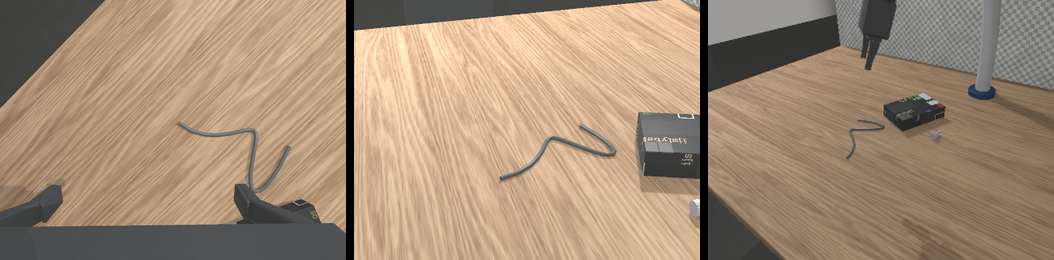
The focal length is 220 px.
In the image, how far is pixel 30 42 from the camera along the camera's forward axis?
1.205 m

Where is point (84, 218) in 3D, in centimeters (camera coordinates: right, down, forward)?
(-14.9, 14.8, 37.4)

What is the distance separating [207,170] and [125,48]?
24.7 cm

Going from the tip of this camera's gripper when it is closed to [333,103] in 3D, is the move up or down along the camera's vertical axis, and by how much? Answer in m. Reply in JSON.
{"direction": "up", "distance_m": 0.078}

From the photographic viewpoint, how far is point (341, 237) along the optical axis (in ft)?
0.199

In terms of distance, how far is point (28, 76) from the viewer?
119.6cm

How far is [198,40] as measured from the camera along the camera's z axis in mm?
371

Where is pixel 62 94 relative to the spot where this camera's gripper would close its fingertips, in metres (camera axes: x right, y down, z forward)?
(-0.180, -0.098, 0.260)

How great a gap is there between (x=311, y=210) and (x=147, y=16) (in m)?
0.391

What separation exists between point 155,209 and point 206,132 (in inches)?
5.97

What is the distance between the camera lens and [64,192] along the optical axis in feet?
1.244

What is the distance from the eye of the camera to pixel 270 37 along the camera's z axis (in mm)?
360

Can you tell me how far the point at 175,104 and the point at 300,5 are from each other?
25.5 centimetres

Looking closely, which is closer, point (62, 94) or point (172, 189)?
point (172, 189)

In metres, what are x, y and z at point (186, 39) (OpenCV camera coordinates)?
(0.022, -0.151, 0.373)

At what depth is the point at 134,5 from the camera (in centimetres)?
38.4

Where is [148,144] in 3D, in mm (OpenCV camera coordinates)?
(-40, 25, 370)

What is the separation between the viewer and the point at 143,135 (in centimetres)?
37.1

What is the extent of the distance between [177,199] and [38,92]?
0.304 metres

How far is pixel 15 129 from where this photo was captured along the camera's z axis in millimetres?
394

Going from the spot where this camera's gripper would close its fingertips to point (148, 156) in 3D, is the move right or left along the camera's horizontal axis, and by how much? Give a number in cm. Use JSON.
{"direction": "left", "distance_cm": 2.6}

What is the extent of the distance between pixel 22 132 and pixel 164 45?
0.955 ft

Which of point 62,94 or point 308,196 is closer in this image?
point 308,196

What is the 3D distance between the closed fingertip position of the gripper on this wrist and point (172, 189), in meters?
0.242
